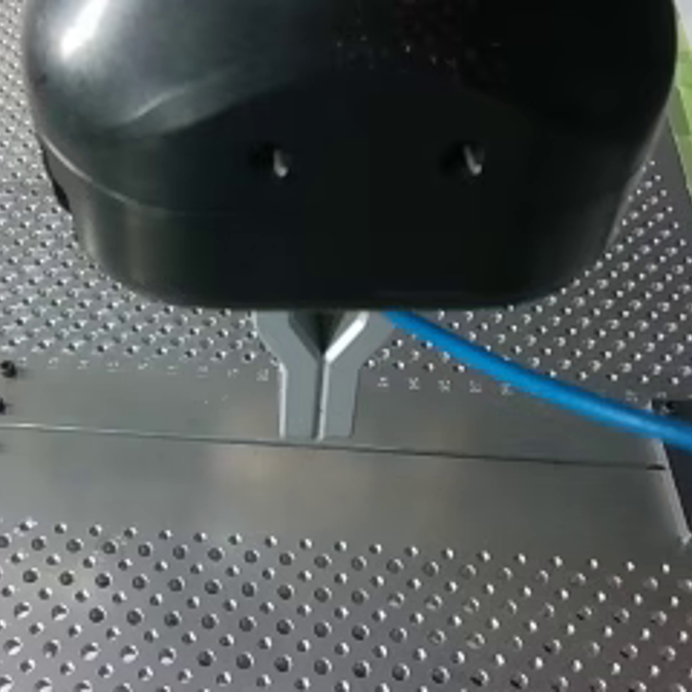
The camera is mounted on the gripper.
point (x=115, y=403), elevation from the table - 0.0 inches
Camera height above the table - 17.3 inches
